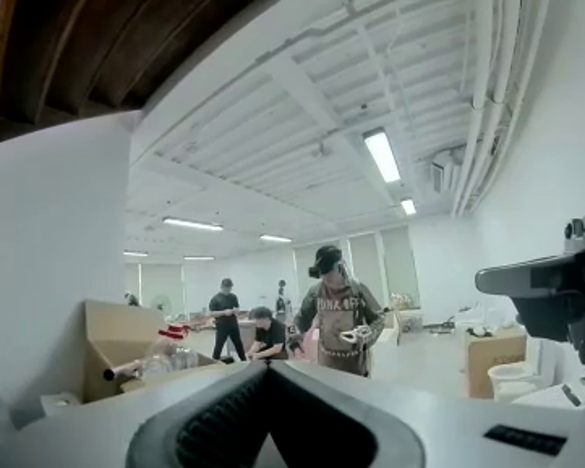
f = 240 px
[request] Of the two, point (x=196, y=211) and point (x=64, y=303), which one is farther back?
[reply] point (x=196, y=211)
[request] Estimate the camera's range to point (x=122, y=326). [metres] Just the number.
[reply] 1.17
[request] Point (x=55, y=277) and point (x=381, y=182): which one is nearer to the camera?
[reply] point (x=55, y=277)
